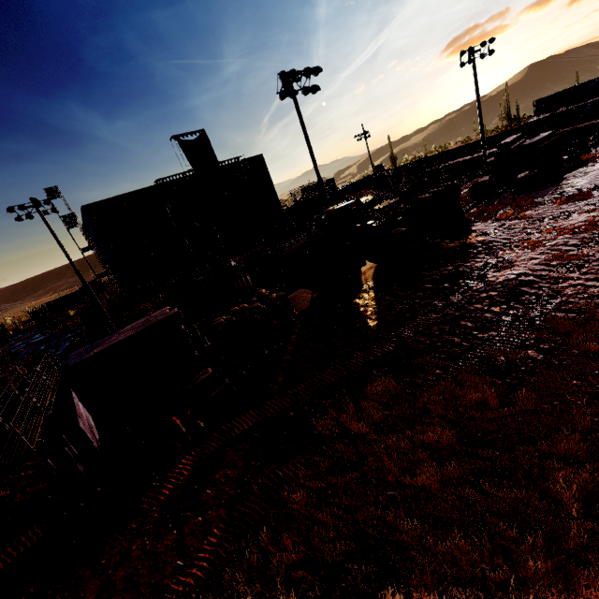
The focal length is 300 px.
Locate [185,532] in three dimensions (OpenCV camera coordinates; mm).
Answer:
(-2468, 5048, 6500)

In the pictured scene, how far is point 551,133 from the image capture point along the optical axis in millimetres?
23250

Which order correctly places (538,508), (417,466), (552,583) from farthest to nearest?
(417,466), (538,508), (552,583)

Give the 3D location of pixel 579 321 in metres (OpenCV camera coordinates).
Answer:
(7.40, 0.58, 7.90)

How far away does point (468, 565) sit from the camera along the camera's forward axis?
4.30m

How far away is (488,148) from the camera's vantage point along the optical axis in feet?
172

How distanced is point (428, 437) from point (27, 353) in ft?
130

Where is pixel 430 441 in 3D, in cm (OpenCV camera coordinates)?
(278, 299, 632)

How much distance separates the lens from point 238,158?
136 feet

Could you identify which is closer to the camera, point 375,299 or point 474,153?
point 375,299

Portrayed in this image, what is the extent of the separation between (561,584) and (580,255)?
11116mm

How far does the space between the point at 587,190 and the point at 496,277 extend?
1167cm

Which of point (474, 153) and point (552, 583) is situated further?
point (474, 153)

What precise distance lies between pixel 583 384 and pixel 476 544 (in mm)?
4326

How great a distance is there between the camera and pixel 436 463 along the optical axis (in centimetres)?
578

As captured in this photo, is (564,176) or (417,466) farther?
(564,176)

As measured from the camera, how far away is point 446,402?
7199 millimetres

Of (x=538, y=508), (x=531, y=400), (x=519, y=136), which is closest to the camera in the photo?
(x=538, y=508)

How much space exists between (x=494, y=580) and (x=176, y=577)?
547 centimetres

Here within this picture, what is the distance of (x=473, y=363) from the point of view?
316 inches

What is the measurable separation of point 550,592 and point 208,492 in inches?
252

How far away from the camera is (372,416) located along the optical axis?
7.43 meters

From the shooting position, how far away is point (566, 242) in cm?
1221
